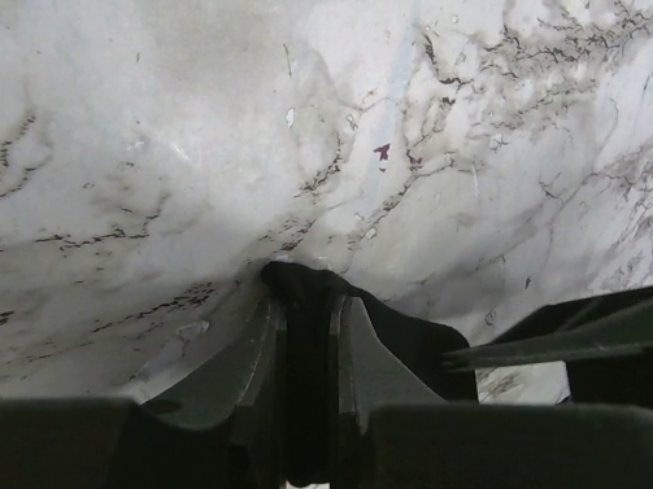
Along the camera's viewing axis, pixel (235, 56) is 11.6 centimeters out.
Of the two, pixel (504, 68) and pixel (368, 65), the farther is pixel (504, 68).
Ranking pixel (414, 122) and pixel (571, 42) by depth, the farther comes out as pixel (571, 42).
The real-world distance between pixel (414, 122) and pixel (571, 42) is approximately 9.1 centimeters.
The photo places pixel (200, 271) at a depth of 13.4 centimeters.
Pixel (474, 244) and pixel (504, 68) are 7.4 centimeters apart.
